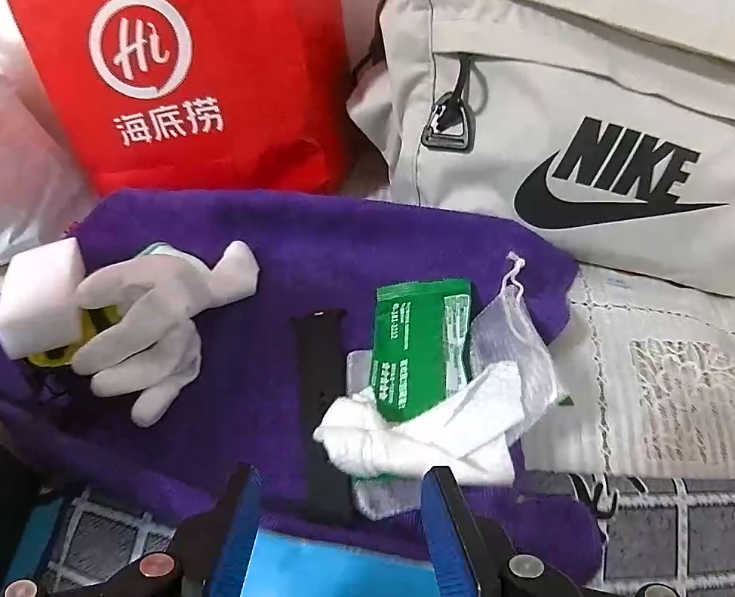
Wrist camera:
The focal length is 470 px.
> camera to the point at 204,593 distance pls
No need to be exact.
61 mm.
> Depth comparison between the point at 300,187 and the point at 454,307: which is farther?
The point at 300,187.
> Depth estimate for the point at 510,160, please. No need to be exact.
261 mm.
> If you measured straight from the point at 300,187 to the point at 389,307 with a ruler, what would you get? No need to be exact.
129 mm.
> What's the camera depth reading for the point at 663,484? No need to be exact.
173 mm.
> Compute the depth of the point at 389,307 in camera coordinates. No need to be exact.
266 mm.
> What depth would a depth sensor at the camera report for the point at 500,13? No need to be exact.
236 mm.
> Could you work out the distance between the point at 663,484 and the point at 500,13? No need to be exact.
271 mm.
